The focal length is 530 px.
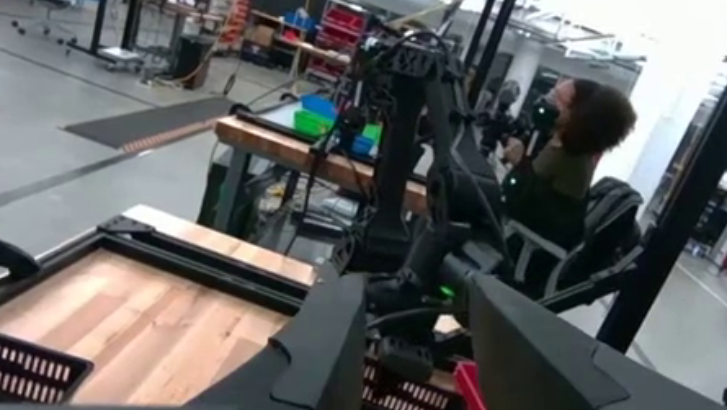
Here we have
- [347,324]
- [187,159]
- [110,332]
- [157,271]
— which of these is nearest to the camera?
[347,324]

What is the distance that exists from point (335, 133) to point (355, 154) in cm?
10.5

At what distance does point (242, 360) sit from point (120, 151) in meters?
3.362

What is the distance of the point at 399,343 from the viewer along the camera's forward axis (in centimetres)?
61.6

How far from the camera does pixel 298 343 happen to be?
7.4 cm

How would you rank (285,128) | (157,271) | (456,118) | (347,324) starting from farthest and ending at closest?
(285,128), (157,271), (456,118), (347,324)

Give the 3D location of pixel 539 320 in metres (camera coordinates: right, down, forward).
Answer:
(0.028, 0.018, 0.082)

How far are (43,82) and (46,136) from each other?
1305 mm

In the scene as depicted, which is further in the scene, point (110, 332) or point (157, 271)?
point (157, 271)

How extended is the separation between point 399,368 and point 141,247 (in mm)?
419

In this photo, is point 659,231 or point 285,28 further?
point 285,28

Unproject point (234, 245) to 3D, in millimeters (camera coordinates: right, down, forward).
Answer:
(-214, 68, 884)

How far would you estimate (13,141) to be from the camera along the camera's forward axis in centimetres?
325.4

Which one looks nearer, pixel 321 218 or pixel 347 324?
pixel 347 324

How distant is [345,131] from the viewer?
6.074 ft

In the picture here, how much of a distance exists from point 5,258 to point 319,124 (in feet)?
4.774

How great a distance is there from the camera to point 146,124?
4.210 metres

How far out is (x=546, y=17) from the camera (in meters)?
4.862

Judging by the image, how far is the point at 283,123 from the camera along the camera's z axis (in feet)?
6.523

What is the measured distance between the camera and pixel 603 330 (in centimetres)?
71.8

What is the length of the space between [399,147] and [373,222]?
0.108 m

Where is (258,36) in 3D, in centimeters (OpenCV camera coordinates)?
(-105.9, -171.0, 541.5)

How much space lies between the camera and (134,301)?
668mm
